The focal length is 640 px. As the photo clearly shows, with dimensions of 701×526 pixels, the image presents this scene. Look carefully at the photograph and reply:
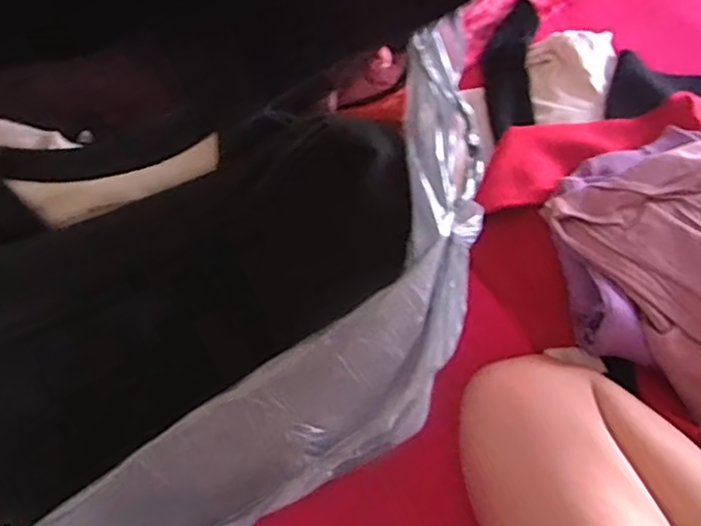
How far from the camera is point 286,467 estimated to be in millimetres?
440

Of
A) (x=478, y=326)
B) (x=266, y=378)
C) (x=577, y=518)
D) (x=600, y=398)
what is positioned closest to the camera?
(x=266, y=378)

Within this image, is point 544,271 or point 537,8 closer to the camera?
point 544,271

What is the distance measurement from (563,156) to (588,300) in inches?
6.91

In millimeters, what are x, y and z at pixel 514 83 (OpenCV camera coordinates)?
(204, -223, 785)

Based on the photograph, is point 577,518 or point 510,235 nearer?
point 577,518

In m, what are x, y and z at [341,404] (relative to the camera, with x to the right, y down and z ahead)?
(-0.006, 0.092, 0.430)

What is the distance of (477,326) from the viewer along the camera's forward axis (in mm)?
681

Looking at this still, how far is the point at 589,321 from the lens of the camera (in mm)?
614

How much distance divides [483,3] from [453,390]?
1.552 ft

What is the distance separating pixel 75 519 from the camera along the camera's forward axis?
43.3cm

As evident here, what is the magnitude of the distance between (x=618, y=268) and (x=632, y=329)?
0.058 metres

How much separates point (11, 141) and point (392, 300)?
285 mm

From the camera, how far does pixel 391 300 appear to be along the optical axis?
1.353ft

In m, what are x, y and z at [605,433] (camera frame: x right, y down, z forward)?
(0.215, 0.142, 0.549)

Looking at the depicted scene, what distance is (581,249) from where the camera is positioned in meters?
0.622

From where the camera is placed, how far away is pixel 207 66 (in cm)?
45.4

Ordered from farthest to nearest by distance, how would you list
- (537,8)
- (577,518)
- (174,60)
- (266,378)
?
(537,8)
(577,518)
(174,60)
(266,378)

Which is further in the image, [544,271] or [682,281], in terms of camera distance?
[544,271]

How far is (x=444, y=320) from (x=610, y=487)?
0.205 metres

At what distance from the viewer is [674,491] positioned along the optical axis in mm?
530

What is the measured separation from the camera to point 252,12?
442 mm

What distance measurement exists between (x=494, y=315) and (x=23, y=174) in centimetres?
46.3
